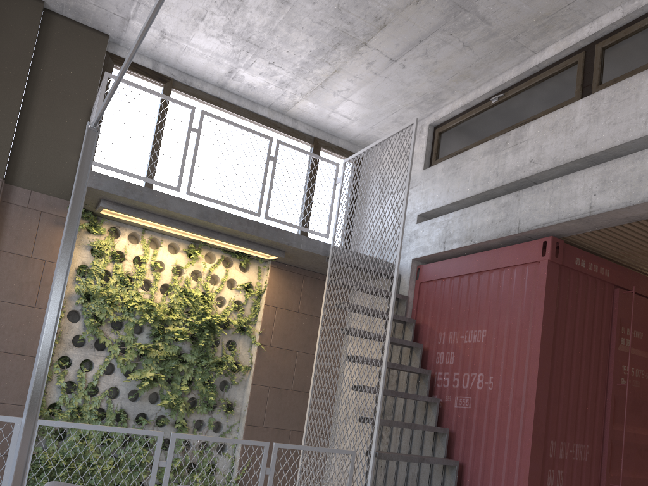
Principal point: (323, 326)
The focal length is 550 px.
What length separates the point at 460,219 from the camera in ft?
19.9

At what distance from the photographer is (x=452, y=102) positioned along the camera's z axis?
21.6 feet

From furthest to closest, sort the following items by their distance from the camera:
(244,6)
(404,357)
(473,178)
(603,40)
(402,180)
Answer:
1. (402,180)
2. (404,357)
3. (473,178)
4. (244,6)
5. (603,40)

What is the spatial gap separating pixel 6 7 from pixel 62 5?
532 mm

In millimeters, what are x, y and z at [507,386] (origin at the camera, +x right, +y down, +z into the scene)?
(1723, 560, 5201)

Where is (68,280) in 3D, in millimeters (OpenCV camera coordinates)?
(-2774, -506, 6029)

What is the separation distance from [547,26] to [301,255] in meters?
3.37

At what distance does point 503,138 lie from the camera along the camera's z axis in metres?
5.72

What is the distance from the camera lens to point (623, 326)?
5598mm

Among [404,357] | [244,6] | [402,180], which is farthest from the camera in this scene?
[402,180]

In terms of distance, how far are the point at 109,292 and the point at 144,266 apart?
1.71ft

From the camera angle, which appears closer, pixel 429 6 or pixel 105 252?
pixel 429 6

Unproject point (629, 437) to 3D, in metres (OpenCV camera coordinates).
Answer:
(3.04, 1.10, 5.52)

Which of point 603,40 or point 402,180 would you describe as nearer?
point 603,40

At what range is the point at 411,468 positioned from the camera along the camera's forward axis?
5.98m

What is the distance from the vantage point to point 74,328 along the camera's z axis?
6.04 m

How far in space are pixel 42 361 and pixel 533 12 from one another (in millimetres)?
4990

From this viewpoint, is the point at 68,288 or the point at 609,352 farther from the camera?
the point at 68,288

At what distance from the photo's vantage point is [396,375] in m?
6.51

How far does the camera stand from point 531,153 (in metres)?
5.34

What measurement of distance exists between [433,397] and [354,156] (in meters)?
2.85

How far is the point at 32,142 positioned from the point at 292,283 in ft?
10.8

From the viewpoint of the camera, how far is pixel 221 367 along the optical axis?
6657 millimetres
